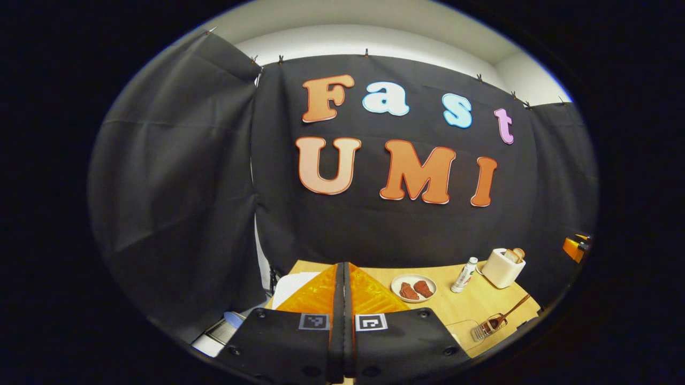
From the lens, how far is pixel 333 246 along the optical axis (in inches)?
36.01

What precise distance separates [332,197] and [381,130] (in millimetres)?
444

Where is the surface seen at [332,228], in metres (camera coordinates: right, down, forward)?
(-0.054, 0.205, 0.889)

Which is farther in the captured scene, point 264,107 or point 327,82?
point 264,107

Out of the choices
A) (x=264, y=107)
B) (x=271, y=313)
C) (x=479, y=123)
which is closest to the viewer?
(x=271, y=313)

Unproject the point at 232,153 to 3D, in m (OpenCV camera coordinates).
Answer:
(-0.553, -0.232, 0.708)

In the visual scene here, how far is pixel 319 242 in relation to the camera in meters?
0.94

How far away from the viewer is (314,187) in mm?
868

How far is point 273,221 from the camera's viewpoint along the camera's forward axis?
989 millimetres

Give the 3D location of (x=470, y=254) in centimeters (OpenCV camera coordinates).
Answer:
(77.6, 41.9, 76.3)

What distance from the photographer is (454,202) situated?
74.1 centimetres

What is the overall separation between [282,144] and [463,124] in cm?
99.7

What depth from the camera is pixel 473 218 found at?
28.87 inches

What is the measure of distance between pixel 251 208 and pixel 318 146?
55.1cm

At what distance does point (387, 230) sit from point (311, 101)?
86.3 centimetres

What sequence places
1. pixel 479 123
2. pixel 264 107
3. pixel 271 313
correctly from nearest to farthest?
pixel 271 313
pixel 479 123
pixel 264 107

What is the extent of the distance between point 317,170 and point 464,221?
85.1cm

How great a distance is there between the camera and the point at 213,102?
1.621ft

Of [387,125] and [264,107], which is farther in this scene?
[264,107]

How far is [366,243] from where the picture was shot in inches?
34.02

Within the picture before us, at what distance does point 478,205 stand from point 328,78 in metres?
1.13

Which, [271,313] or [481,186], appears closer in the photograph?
[271,313]

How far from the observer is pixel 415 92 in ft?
2.22
